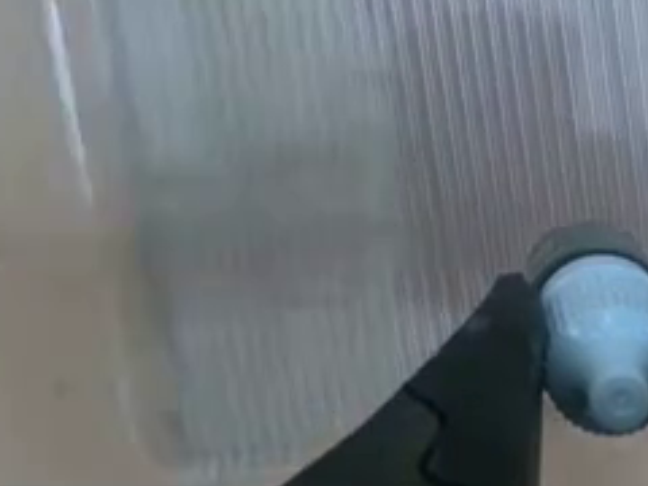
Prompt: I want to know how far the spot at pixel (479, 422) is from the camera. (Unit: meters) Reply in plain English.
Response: Roughly 0.070 metres from the viewpoint.

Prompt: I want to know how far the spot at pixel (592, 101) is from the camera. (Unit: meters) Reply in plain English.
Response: Roughly 0.155 metres from the viewpoint.

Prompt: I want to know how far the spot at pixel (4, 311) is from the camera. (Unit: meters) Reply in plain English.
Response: Roughly 0.182 metres from the viewpoint.

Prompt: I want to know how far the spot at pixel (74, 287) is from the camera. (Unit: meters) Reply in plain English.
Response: Roughly 0.179 metres from the viewpoint.

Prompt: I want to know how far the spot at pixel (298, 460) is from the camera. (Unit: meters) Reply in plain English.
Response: Roughly 0.176 metres from the viewpoint.

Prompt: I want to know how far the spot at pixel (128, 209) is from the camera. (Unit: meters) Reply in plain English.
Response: Roughly 0.174 metres from the viewpoint.

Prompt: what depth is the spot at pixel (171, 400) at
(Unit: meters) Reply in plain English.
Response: The camera is 0.179 metres from the spot at pixel (171, 400).

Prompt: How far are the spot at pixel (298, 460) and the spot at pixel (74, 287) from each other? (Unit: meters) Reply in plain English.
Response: They're about 0.053 metres apart.

